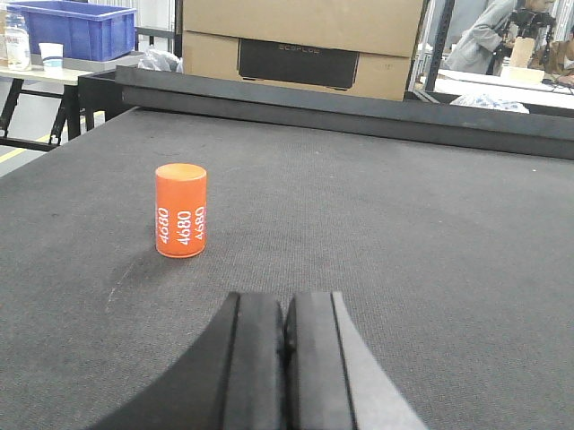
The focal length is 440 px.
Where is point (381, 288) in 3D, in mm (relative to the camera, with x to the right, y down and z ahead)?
(96, 84, 408)

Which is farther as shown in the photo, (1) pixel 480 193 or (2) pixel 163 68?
(2) pixel 163 68

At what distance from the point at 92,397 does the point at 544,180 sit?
2.519 feet

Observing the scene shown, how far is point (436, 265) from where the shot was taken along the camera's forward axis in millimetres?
458

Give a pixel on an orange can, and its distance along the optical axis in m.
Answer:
(180, 210), 0.398 m

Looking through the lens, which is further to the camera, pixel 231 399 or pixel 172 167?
pixel 172 167

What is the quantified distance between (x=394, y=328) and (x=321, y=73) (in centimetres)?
66.6

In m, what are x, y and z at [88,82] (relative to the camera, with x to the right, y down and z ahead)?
(-0.575, -0.348, 1.372)

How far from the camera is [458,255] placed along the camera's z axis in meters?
0.486

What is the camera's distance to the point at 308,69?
0.915 metres

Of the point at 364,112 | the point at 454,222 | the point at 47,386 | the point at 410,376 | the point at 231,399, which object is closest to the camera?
the point at 231,399

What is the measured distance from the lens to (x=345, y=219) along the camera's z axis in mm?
537

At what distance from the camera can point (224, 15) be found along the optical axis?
0.880 meters

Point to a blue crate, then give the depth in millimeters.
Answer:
(73, 27), 1504 millimeters

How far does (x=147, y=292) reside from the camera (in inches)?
14.39

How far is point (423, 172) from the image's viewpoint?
743mm

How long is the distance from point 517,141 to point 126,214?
787mm

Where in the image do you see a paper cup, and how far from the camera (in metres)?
[50, 55], 1.455 metres

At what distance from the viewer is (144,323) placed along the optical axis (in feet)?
1.085

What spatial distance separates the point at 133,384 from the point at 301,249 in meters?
0.221
